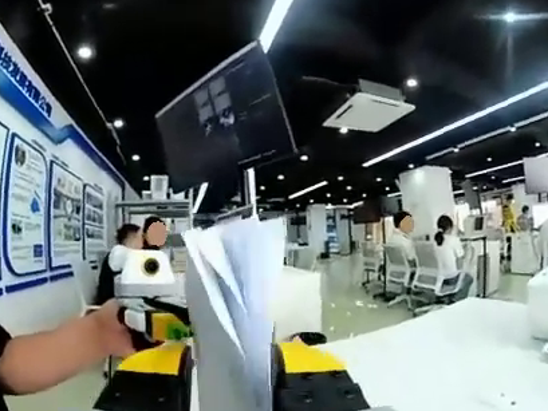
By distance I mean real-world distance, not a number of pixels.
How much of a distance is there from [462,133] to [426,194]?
190.4 cm

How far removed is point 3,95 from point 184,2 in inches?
61.65

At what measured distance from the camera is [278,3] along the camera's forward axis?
5.056 feet

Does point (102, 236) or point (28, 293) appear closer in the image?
point (28, 293)

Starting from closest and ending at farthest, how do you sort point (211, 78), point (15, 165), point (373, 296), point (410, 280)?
point (211, 78)
point (15, 165)
point (410, 280)
point (373, 296)

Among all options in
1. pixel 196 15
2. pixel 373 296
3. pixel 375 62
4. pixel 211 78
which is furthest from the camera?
pixel 373 296

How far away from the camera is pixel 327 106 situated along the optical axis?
3.50 m

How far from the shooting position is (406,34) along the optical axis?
2.18 meters

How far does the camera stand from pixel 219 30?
216.2 centimetres

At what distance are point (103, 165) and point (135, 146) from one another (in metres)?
0.71

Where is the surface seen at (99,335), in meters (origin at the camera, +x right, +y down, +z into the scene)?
(-0.223, 0.171, 0.289)

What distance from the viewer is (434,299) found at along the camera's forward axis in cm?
263.2

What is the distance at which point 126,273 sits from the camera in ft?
1.01

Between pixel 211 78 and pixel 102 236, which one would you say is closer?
pixel 211 78

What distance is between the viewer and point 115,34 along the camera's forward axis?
6.284 ft

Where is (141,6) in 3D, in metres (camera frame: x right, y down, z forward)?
(-0.992, -1.660, 1.684)

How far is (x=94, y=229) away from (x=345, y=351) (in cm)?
380.0

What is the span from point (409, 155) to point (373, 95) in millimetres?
3140

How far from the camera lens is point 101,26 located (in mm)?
1753

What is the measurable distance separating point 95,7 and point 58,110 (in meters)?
1.21

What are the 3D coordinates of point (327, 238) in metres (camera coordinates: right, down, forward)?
(1.063, 0.647, 5.470)

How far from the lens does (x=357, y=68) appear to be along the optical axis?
2814mm
